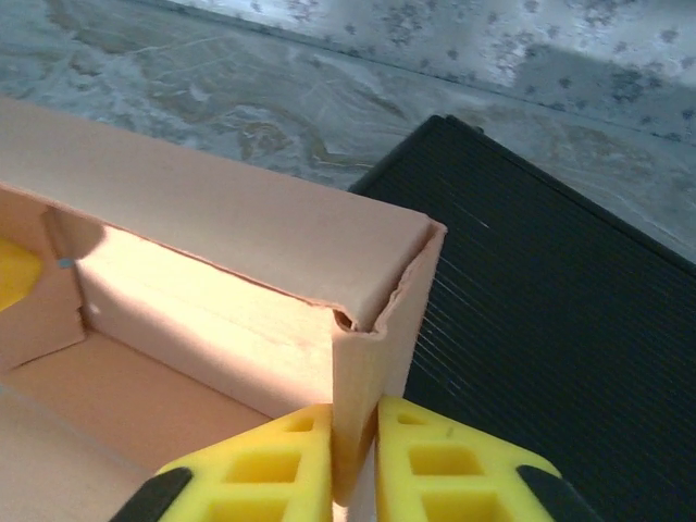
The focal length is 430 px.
sensor-to-box located at (219, 208) distance	3.4 inches.
3D distance between the black ribbed panel located at (544, 327) and the surface at (425, 241)	8.0 inches.
the black ribbed panel located at (544, 327) observed depth	10.0 inches.
viewer distance to the surface at (385, 431)	3.0 inches.
distance to the surface at (566, 235) minus distance to the surface at (425, 241)	7.8 inches.
depth reading for the surface at (505, 29)	15.8 inches.
measured distance the box located at (219, 208) to the surface at (122, 280)	4.0 inches.
the surface at (122, 280) depth from viewpoint	6.5 inches.
